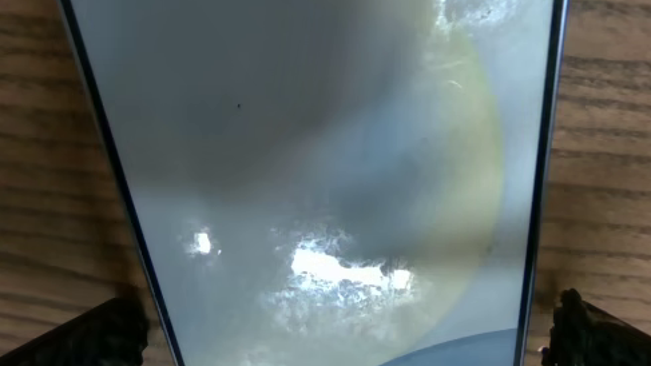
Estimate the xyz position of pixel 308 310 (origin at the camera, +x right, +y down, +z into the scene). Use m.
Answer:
(-0.004, 0.028, 0.098)

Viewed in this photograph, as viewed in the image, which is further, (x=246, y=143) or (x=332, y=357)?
(x=332, y=357)

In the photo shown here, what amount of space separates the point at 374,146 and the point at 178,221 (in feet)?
0.137

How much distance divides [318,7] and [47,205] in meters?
0.066

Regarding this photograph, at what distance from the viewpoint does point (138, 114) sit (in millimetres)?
79

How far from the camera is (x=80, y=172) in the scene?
86 mm

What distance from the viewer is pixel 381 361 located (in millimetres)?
104

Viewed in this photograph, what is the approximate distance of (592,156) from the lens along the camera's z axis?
0.083 meters

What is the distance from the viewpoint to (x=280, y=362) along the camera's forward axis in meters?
0.104

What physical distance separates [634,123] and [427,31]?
0.151 ft

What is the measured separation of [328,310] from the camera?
0.097 meters

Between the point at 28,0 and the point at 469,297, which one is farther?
the point at 469,297

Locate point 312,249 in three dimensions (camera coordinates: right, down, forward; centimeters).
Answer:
(-0.3, 1.4, 9.1)

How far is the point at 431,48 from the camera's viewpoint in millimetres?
73

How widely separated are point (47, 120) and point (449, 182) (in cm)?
7.6

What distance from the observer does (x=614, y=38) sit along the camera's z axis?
7.3 centimetres

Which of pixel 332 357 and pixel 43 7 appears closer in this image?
pixel 43 7

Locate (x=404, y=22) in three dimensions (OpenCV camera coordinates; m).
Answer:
(0.013, -0.027, 0.071)

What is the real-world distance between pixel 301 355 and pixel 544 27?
0.086 metres

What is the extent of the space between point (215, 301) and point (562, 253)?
0.077 metres

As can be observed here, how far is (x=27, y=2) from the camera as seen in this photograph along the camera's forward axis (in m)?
0.072
